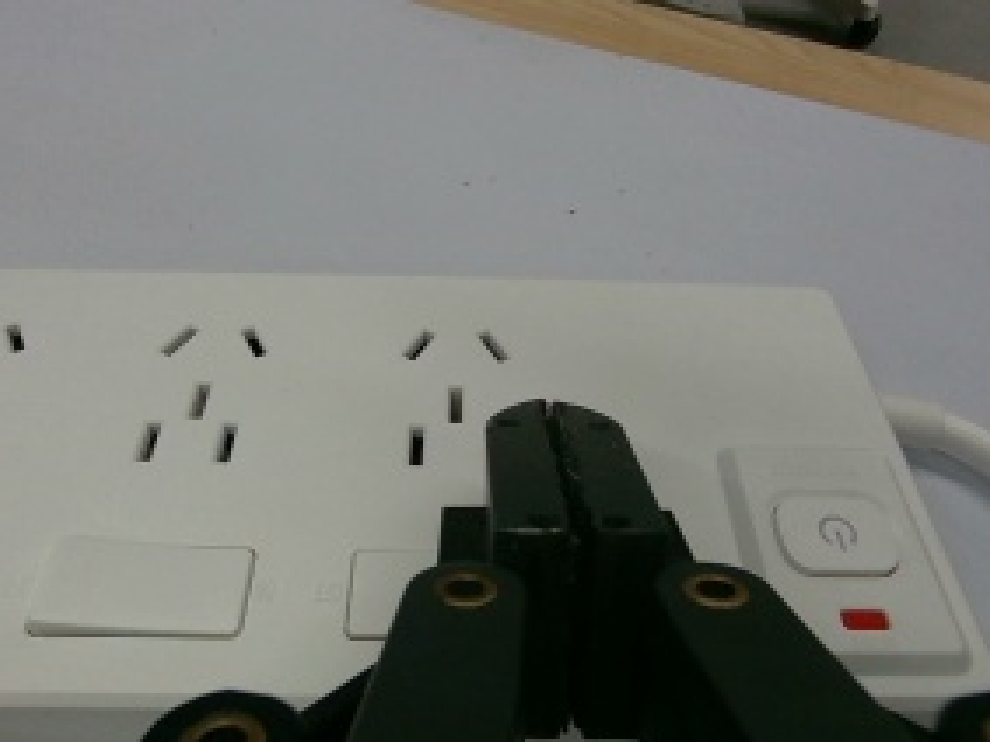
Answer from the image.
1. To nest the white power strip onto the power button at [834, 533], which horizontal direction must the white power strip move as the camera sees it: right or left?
right
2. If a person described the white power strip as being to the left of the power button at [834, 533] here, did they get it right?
yes
